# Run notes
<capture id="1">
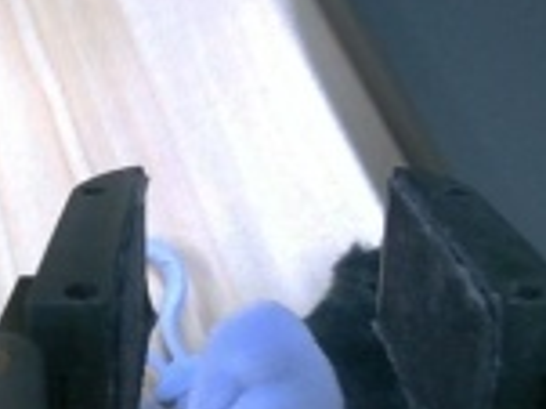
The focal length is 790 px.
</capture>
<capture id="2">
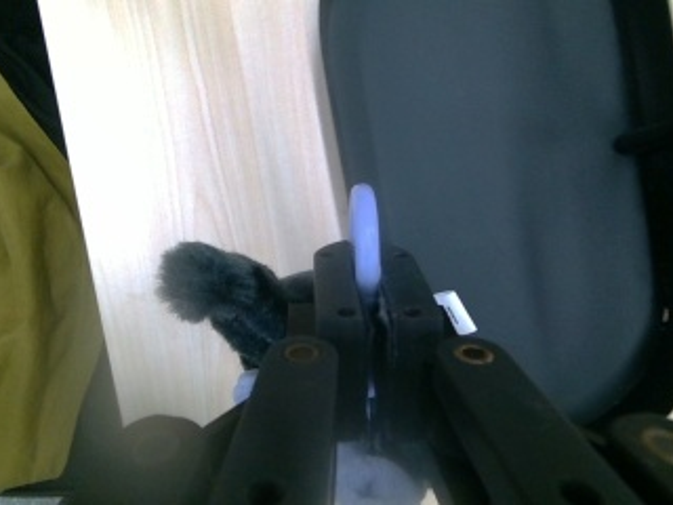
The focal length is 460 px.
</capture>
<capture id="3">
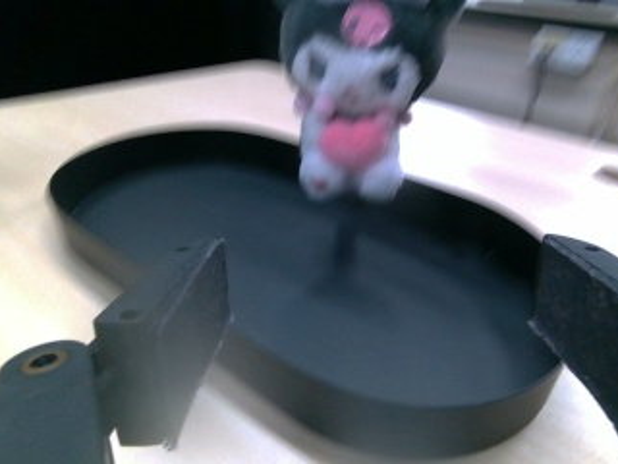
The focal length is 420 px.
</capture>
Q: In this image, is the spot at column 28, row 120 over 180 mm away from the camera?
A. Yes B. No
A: A.
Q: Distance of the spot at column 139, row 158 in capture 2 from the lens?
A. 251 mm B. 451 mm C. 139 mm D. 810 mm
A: A.
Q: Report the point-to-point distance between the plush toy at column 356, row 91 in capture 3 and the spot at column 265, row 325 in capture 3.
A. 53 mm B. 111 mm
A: B.
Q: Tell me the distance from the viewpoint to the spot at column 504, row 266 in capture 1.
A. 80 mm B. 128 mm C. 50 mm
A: A.
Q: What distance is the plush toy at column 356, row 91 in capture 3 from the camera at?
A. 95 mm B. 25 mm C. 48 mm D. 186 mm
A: D.
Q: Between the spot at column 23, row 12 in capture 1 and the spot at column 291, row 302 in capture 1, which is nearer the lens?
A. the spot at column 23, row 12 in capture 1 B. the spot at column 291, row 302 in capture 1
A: B.
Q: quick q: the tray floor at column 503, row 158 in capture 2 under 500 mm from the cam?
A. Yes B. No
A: A.
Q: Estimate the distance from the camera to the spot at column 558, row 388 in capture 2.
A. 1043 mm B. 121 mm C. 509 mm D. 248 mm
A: D.
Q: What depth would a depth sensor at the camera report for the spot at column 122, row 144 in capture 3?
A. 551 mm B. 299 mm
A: B.
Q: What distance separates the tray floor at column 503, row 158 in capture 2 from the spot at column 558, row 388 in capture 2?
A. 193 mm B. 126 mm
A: B.
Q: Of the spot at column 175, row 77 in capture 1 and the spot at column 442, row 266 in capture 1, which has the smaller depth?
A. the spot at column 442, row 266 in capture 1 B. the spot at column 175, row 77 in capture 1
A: A.
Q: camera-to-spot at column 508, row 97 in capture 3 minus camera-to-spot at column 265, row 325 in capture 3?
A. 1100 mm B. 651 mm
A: A.
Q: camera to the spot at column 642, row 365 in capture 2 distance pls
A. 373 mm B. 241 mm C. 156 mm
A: B.
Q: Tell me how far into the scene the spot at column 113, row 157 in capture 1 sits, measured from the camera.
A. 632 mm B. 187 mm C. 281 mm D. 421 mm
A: B.
